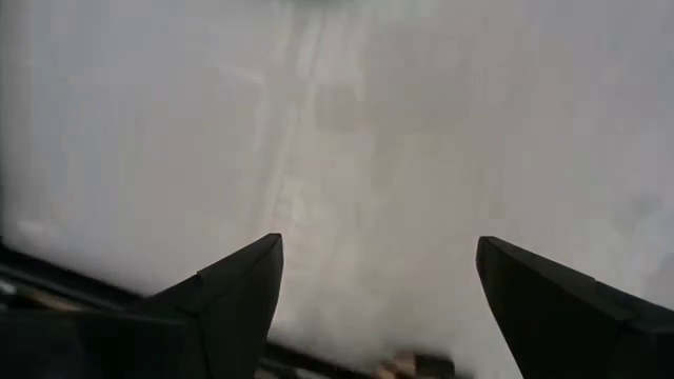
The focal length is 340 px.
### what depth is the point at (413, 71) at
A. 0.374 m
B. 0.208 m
B.

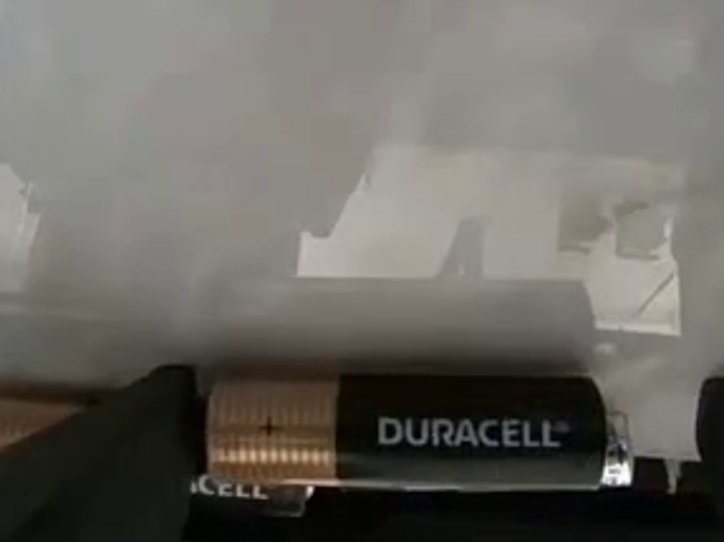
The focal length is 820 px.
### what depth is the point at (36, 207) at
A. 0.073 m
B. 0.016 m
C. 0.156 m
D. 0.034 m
A.

